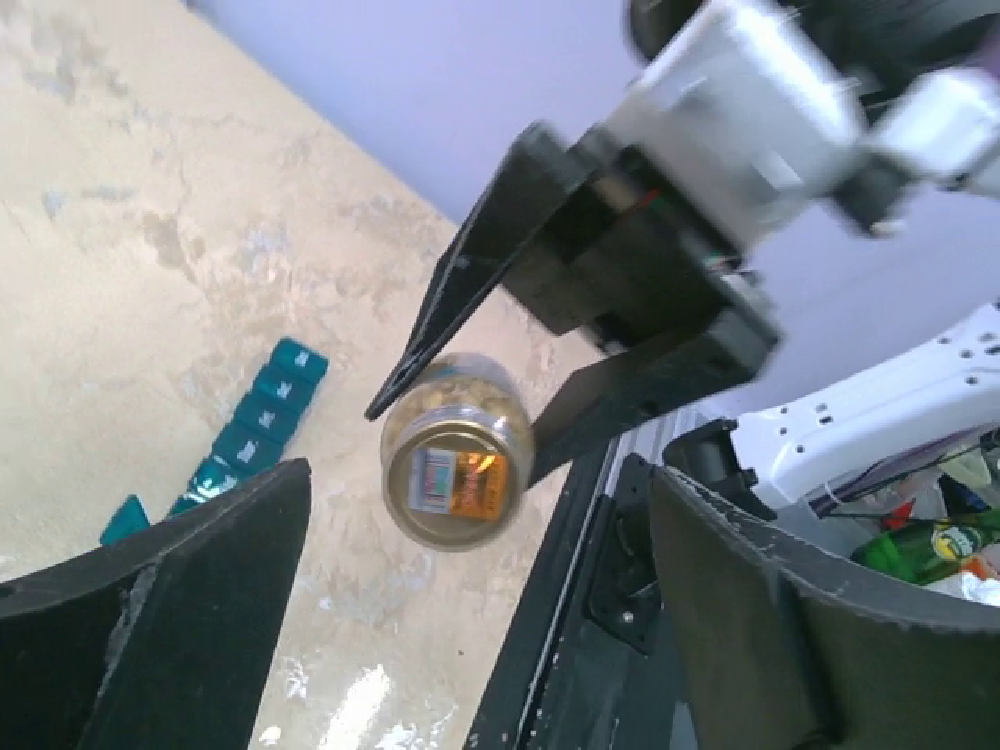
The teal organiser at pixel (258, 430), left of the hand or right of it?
That's left.
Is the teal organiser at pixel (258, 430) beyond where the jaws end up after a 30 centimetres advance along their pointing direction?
no
